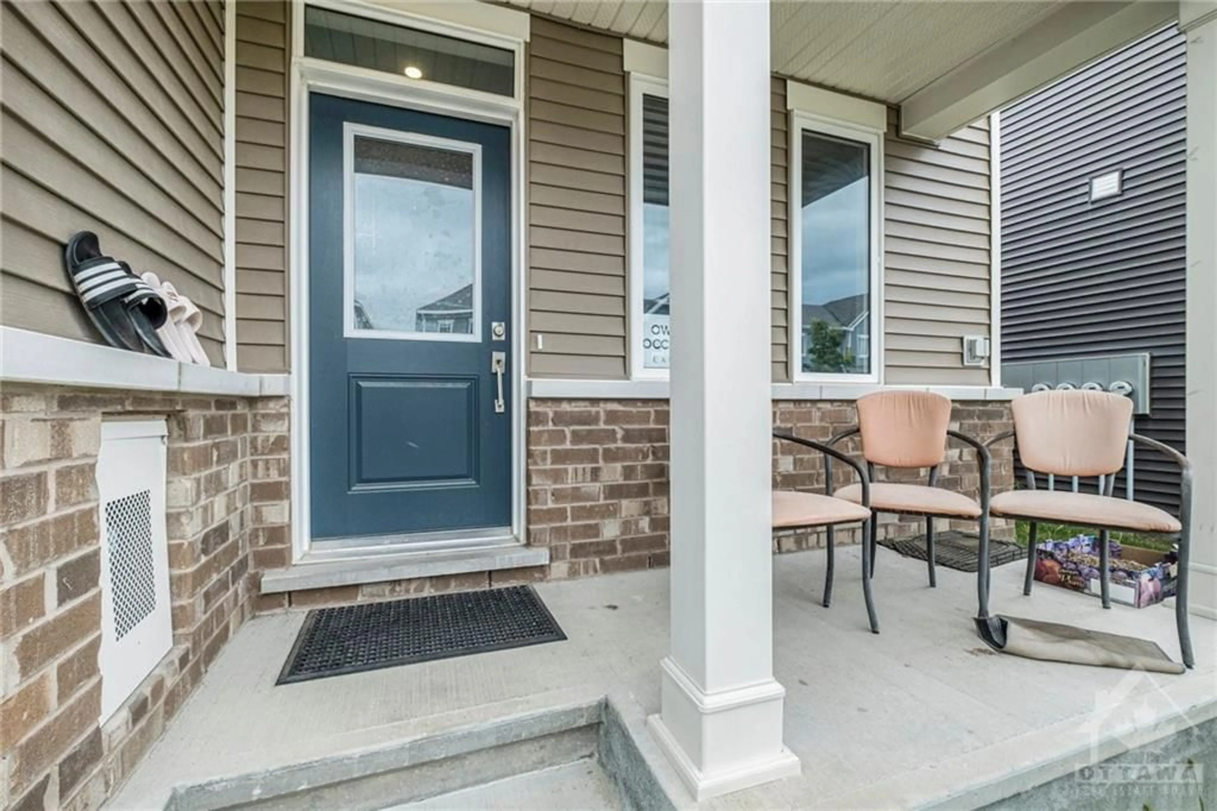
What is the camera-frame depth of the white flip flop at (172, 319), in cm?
154.9
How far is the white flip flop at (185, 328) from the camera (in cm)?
164.9
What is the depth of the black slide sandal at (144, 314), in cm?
136.0
